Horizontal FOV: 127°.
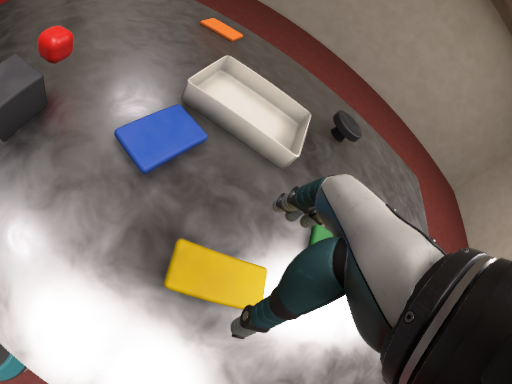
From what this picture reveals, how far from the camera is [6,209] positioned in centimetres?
15.1

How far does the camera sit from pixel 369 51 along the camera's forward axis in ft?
13.941

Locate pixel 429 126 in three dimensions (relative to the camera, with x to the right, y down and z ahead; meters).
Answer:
(4.726, -1.784, 4.885)

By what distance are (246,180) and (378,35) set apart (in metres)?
5.721

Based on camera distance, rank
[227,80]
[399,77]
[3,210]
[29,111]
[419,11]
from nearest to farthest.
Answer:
[3,210]
[29,111]
[227,80]
[419,11]
[399,77]

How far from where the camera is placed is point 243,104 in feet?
1.412

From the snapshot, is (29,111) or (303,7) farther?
(303,7)

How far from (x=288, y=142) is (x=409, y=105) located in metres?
6.198

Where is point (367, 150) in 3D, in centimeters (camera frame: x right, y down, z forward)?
(34.5, -12.8, 65.1)

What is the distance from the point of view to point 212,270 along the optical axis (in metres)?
0.245

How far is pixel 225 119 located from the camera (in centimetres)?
35.5

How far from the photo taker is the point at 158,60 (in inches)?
14.84

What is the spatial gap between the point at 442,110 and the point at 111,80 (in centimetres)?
685.4

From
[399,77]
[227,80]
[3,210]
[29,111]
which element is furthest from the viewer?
[399,77]

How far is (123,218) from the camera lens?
0.760 feet

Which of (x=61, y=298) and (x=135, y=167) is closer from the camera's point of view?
(x=61, y=298)

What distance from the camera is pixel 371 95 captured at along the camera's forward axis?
435.6 centimetres

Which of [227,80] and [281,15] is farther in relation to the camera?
[281,15]

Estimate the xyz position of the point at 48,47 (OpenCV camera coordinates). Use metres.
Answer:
(-0.283, -0.197, 0.179)

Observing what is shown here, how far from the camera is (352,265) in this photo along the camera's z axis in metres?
0.079

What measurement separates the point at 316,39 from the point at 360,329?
5.882m

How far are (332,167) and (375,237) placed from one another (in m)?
0.439

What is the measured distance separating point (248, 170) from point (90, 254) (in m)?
0.253
